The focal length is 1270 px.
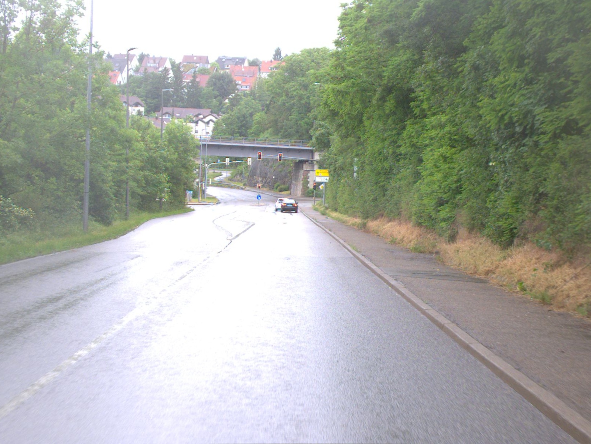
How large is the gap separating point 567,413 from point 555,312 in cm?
938

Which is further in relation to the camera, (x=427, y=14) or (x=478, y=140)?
(x=478, y=140)

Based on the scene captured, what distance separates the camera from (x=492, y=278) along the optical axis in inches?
1006

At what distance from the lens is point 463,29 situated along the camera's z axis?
36.0 m

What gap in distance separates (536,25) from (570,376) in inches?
607

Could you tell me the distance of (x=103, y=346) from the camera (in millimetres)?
13102

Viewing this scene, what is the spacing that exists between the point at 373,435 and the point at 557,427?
4.44ft

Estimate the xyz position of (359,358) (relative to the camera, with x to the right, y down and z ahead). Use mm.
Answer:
(620, 1322, 12327)

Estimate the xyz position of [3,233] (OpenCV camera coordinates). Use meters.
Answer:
(-7.97, 0.31, 34.62)

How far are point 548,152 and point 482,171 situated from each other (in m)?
6.80

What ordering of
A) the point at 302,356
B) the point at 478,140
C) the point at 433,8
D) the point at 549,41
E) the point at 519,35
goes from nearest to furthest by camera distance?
1. the point at 302,356
2. the point at 549,41
3. the point at 519,35
4. the point at 433,8
5. the point at 478,140

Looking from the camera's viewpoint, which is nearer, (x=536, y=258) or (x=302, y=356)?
(x=302, y=356)

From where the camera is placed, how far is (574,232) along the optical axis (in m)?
22.1

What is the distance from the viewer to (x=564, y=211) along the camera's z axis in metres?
22.9

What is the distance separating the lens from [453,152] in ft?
125

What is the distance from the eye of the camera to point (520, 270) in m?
24.3

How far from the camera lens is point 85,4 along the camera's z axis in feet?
129

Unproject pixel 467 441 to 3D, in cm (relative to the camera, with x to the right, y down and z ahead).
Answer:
(111, 141, 821)

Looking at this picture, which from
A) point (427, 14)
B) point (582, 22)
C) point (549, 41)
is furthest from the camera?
point (427, 14)

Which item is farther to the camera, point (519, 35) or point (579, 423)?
point (519, 35)

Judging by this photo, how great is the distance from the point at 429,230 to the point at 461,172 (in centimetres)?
748

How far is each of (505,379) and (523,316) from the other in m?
6.08

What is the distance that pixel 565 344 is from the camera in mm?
13576
